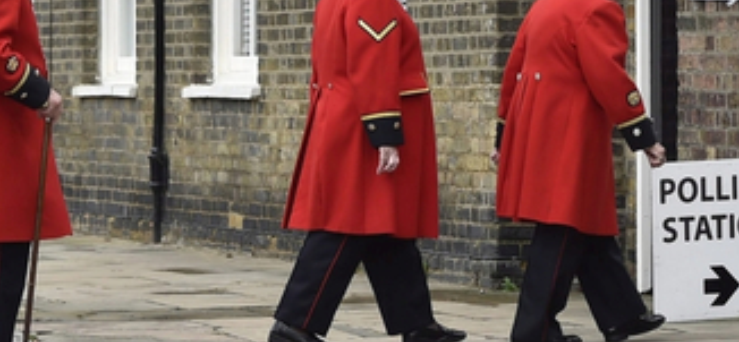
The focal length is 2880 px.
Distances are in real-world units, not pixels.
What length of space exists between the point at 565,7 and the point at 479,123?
3.59m

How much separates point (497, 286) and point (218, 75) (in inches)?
168

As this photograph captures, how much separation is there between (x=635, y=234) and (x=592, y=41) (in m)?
3.24

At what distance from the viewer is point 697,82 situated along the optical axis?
47.1 ft

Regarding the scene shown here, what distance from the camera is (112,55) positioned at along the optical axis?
2099 cm

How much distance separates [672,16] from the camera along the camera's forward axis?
49.5 feet

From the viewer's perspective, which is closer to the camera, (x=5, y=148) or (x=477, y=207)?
(x=5, y=148)

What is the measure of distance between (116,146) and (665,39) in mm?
6438

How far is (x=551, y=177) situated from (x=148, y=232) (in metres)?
8.22

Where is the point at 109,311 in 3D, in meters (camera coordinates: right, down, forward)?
(-1.29, 0.70, 14.36)

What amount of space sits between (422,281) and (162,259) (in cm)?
613

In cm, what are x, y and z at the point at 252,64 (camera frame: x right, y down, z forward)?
(-76, -70, 1883)

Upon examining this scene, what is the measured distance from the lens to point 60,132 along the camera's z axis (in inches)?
852

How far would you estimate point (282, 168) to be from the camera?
17991mm

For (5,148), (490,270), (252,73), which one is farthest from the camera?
(252,73)

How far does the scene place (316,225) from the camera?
12130 millimetres

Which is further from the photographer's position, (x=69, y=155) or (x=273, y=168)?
(x=69, y=155)

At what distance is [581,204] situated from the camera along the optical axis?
479 inches

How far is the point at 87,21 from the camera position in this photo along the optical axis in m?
21.2

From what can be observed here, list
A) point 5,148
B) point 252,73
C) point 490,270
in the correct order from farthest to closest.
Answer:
point 252,73, point 490,270, point 5,148

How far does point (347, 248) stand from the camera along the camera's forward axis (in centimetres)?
1210

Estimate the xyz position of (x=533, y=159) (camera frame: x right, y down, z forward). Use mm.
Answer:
(693, -49, 12242)
